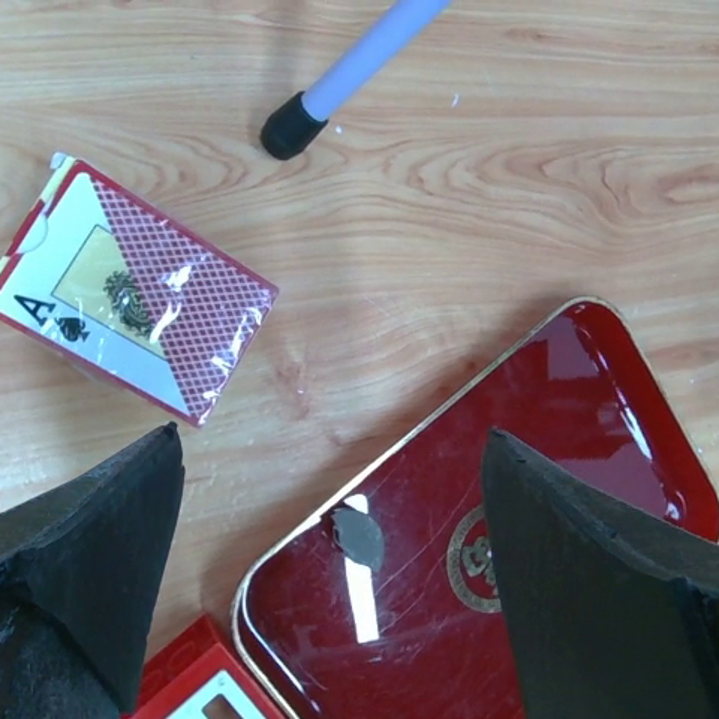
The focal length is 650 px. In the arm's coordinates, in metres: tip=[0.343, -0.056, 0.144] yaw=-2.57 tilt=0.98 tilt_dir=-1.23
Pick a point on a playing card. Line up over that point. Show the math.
Playing card: at (111, 283)
Where the gripper would land: (229, 420)
Gap right in the image ≈ -0.049 m
Gap up in the image ≈ 0.051 m
Image right, in the arm's axes = (cos(yaw), sin(yaw)) = (cos(-2.57), sin(-2.57)) = (-0.841, -0.541)
Image up, in the arm's axes = (-sin(yaw), cos(yaw)) = (0.541, -0.841)
Move = gap right · image right + gap up · image up = -0.049 · (-0.841, -0.541) + 0.051 · (0.541, -0.841) = (0.069, -0.016) m
Goal = tip + move = (0.343, -0.056) + (0.069, -0.016) = (0.412, -0.072) m
Length of the move = √(0.069² + (-0.016)²) = 0.071 m
Lined up before moving (within 0.02 m)? 0.071 ≥ 0.02, so no
